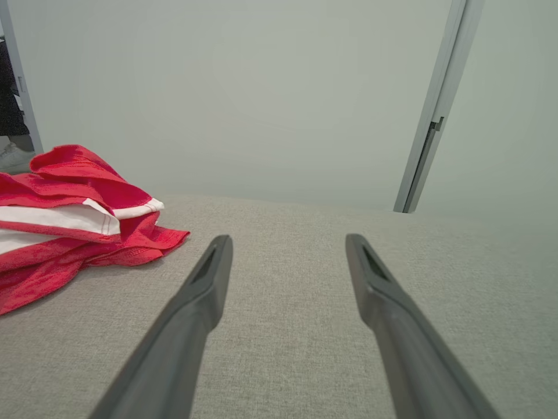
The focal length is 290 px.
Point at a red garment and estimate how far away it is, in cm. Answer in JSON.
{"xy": [38, 224], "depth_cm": 23.7}
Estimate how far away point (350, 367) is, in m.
0.217
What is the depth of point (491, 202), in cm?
80.0
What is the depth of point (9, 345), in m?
0.209
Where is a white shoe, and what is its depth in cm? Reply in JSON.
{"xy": [10, 163], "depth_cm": 135.9}
